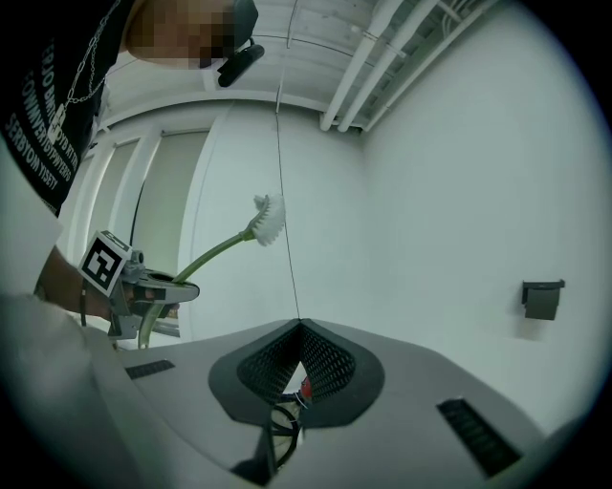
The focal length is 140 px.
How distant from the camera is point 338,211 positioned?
3.727 ft

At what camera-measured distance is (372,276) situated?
1.14 meters

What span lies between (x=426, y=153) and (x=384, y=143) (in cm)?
47.0

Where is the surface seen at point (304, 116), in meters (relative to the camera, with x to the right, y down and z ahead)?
(-0.005, -1.363, 1.200)

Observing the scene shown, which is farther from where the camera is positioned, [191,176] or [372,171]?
[372,171]

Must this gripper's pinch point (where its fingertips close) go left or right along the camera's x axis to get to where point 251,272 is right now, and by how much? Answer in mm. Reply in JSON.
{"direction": "left", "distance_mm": 351}

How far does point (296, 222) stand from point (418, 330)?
111.9 cm

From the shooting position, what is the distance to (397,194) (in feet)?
3.15

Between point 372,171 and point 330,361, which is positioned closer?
point 330,361

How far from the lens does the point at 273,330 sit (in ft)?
0.29

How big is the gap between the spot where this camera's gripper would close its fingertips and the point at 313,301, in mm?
955

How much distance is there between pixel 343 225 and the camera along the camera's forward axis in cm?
113.1

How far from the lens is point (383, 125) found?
1.00 m

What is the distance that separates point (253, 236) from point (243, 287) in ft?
2.52

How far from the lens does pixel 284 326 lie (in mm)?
97

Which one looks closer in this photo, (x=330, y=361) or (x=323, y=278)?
(x=330, y=361)

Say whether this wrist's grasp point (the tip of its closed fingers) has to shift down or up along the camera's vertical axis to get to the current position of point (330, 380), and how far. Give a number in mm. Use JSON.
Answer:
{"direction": "down", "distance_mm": 27}

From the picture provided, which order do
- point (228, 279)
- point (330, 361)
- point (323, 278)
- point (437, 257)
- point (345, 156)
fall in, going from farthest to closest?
point (345, 156) > point (323, 278) > point (228, 279) > point (437, 257) > point (330, 361)

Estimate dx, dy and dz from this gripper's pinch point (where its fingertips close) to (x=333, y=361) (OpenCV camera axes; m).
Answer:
(0.023, 0.012, -0.038)

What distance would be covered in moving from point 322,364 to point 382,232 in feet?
4.04

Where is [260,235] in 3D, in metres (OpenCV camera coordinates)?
(-0.078, -0.020, 0.248)

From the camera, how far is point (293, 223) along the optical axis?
1.03 metres

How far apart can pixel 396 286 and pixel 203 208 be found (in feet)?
4.93

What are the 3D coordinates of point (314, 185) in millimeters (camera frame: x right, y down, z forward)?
(73, -495, 1115)

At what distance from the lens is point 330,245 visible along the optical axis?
42.56 inches

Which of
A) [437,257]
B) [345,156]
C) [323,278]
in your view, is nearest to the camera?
[437,257]

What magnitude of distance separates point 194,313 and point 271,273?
60.3 centimetres
